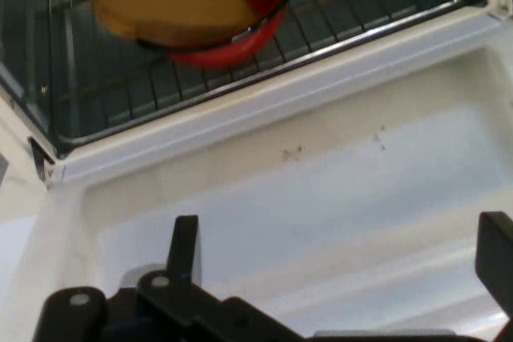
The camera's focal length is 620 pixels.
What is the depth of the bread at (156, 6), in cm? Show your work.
Physical size ≈ 13.3 cm
Edge pixels: (92, 4), (253, 10)
Size in the image = sqrt((253 - 92)^2 + (10 - 4)^2) = 161 px
Distance from the camera = focal length * physical size / size in the image = 620 * 13.3 / 161 = 51.2 cm
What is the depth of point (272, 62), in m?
0.534
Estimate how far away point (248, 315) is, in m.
0.113
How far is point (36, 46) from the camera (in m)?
0.589
